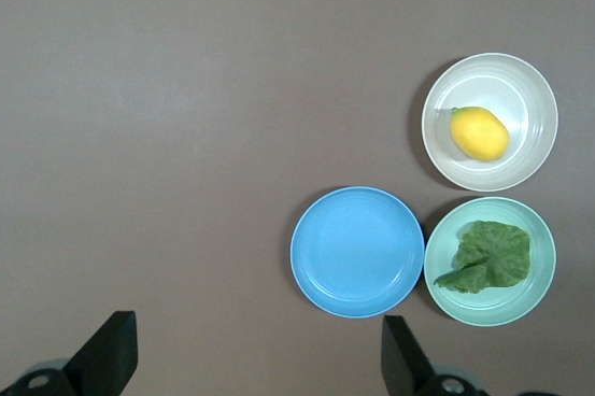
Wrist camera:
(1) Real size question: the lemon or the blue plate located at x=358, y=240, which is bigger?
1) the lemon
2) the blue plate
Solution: 2
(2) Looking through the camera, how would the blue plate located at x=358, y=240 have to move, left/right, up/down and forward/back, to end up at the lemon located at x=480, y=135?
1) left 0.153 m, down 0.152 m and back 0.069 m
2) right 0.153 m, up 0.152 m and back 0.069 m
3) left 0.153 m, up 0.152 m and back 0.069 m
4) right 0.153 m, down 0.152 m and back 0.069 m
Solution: 2
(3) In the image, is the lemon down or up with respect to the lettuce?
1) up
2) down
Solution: 1
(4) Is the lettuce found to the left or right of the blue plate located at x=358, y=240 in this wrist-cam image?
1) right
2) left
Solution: 1
